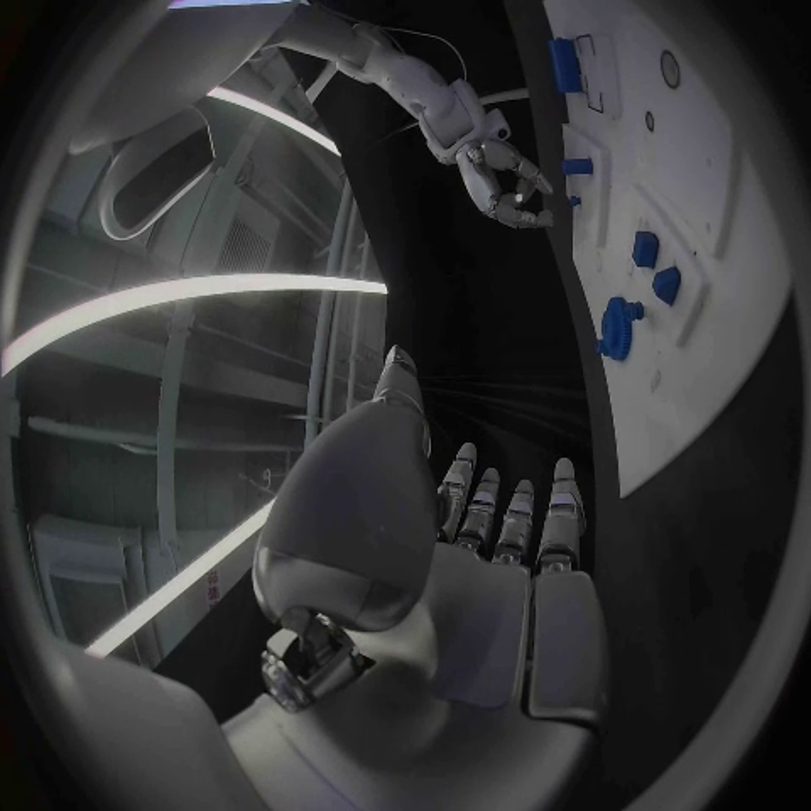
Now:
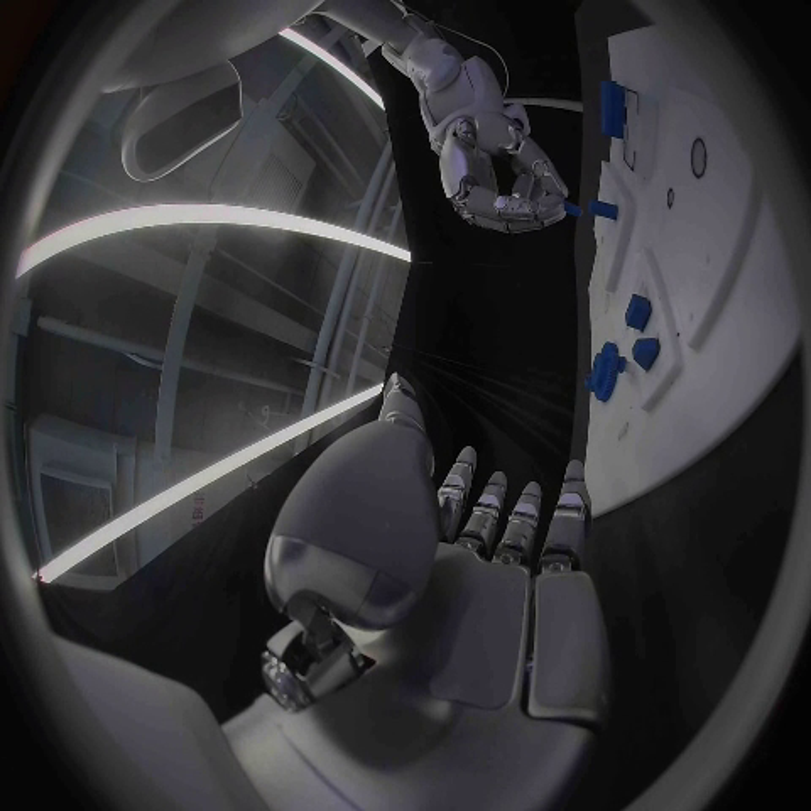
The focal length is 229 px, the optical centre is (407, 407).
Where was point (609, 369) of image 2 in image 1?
[622, 323]
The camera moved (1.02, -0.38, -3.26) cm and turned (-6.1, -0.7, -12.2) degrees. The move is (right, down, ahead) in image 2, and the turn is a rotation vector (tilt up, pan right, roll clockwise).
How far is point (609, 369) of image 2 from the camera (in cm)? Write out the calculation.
In image 1: (622, 323)
Lens distortion: too large to triangulate
Depth ≈ 18.0 cm
